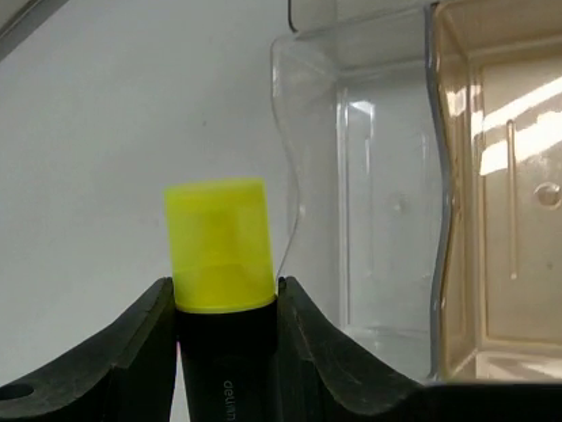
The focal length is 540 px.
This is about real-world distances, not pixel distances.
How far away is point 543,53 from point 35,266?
391 mm

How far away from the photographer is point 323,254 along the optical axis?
1.044ft

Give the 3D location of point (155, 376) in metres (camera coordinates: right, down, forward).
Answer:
(-0.022, 0.029, 0.091)

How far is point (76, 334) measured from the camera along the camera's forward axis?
0.41 metres

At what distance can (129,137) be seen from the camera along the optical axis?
394 millimetres

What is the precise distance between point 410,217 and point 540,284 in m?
0.07

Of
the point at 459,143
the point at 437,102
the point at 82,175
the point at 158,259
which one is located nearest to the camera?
the point at 437,102

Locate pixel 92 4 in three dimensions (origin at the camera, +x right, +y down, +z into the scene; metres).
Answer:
(-0.151, -0.165, 0.422)

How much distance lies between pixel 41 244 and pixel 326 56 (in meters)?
0.28

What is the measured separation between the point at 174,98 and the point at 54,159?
0.13 metres

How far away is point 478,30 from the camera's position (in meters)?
0.25

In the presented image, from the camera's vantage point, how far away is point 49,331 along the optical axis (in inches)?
16.63

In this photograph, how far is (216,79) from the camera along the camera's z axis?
361mm

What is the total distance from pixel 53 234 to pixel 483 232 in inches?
12.76

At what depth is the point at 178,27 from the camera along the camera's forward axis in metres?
0.38

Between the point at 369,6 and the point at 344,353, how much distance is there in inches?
10.46

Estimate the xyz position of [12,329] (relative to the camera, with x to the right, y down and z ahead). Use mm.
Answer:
(-231, 102, 444)

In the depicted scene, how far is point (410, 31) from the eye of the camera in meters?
0.27

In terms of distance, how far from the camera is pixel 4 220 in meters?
0.46

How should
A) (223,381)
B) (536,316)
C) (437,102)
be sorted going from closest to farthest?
(223,381), (437,102), (536,316)

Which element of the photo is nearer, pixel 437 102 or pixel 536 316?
pixel 437 102

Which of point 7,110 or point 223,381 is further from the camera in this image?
point 7,110

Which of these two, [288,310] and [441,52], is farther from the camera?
[441,52]
